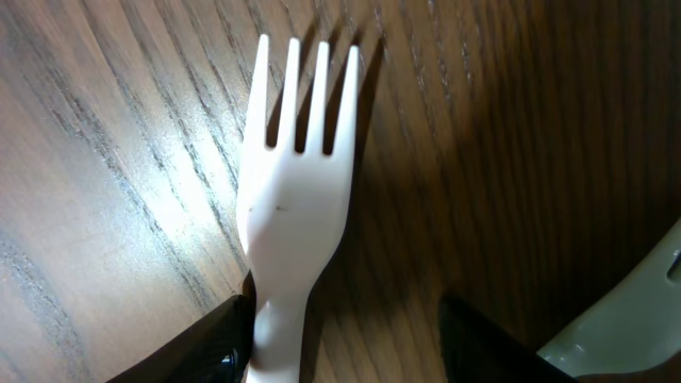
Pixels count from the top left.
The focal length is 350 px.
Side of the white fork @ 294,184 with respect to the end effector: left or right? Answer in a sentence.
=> To bring the tool in line with the white fork @ 294,184, nudge it left.
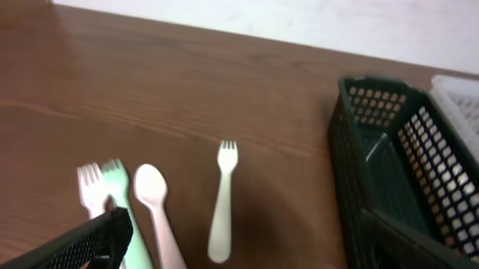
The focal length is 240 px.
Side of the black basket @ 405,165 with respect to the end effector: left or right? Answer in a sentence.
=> To bring the tool in line with the black basket @ 405,165, nudge it right.
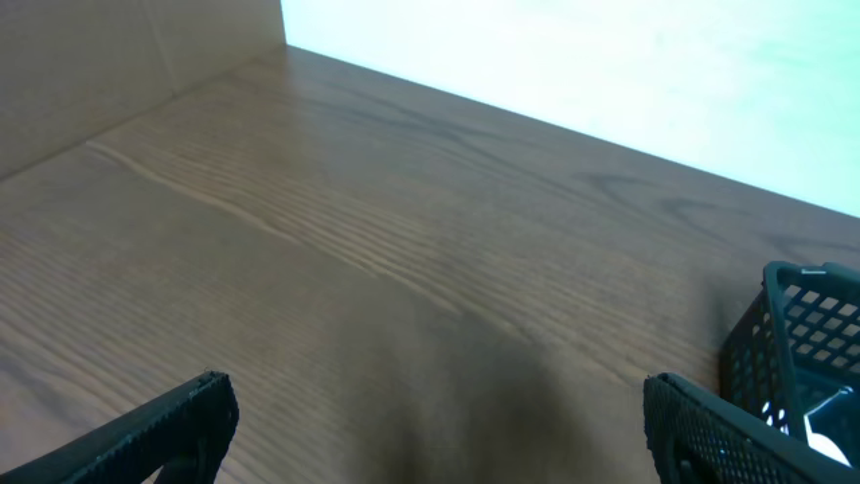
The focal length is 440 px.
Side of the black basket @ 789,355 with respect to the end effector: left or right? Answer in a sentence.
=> To bring the tool in line with the black basket @ 789,355, nudge it right.
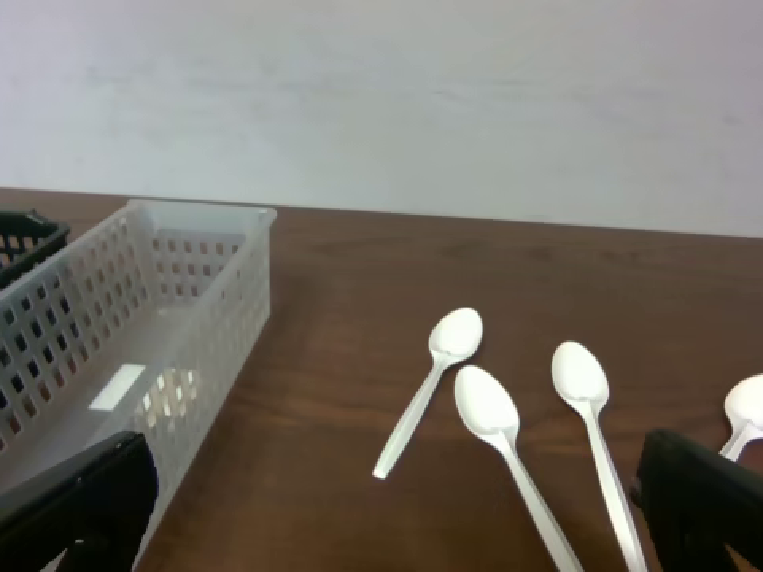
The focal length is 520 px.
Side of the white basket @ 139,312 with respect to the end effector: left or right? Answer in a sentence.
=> To bring the tool in line with the white basket @ 139,312, nudge it left.
